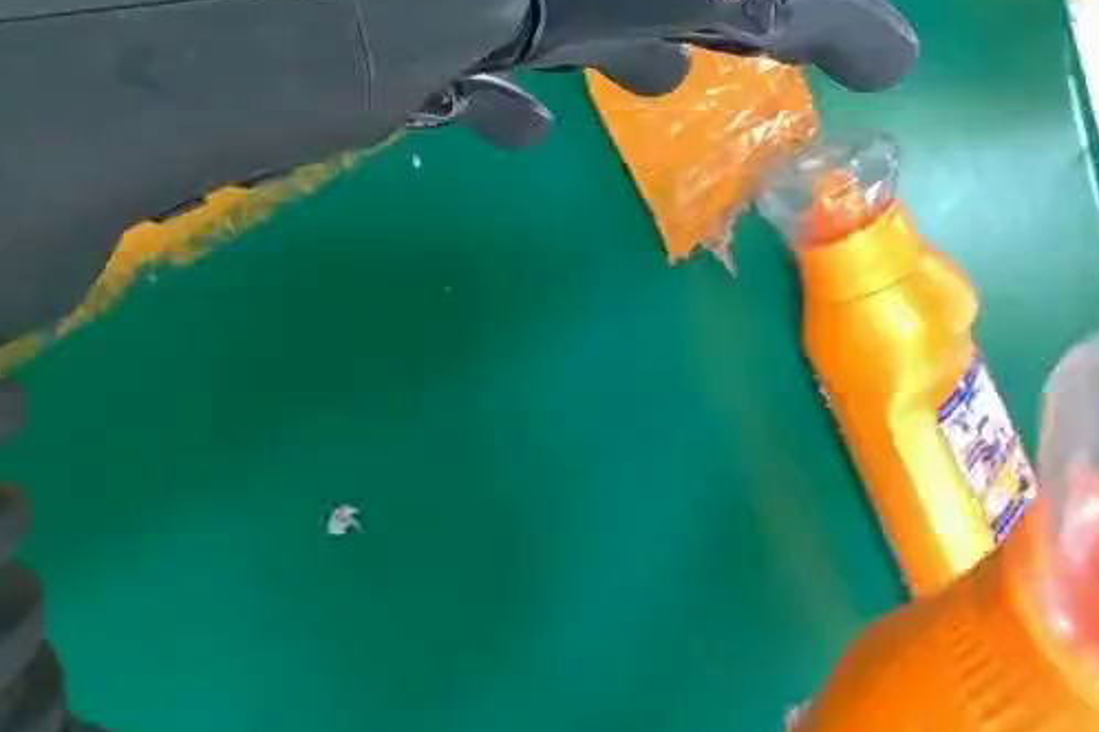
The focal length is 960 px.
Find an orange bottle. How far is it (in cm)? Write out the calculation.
Location: (890, 300)
Opposite edges: (824, 389), (972, 325)
Apparent size = √((972 − 824)² + (389 − 325)²) = 161 px
True size ≈ 6.9 cm
Distance from the camera = focal length × true size / apparent size = 960 × 6.9 / 161 = 41.1 cm
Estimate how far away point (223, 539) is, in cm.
25.5
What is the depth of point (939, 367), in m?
0.40
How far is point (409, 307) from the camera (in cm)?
29.8
